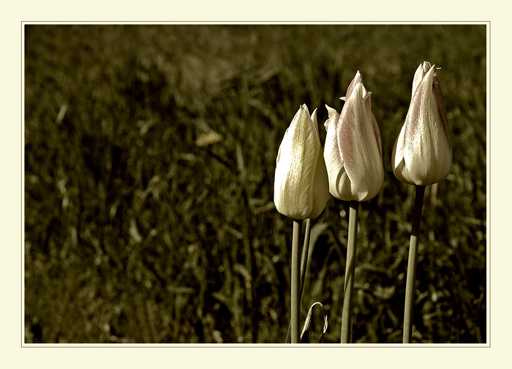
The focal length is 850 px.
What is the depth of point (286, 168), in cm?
46.3
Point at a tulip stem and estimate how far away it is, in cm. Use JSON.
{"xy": [412, 265], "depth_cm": 47.8}
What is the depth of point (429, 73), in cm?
45.7
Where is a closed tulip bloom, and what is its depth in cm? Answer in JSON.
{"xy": [354, 146], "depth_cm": 45.9}
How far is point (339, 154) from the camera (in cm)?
47.3
